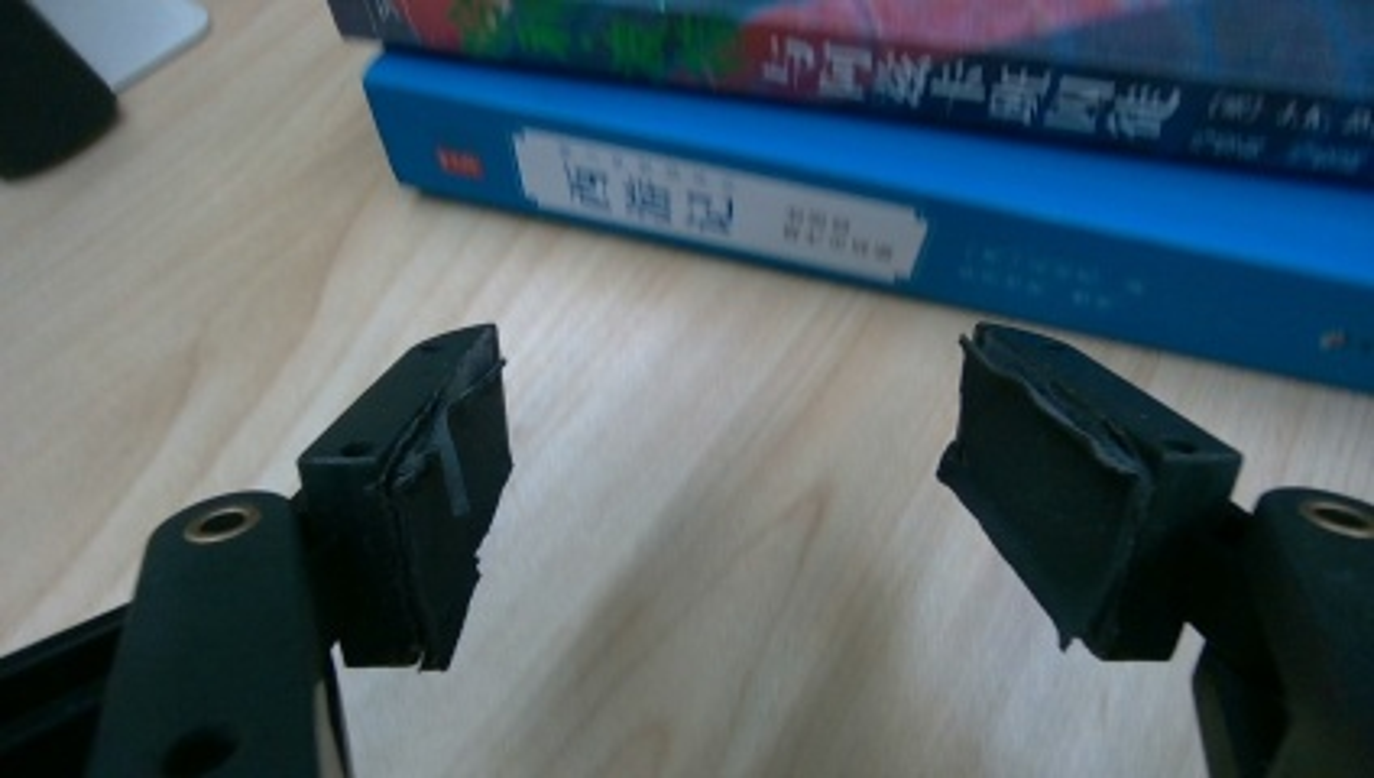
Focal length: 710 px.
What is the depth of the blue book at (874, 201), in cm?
14.0
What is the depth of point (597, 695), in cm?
11.7
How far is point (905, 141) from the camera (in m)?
0.130
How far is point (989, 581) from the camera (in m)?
0.122
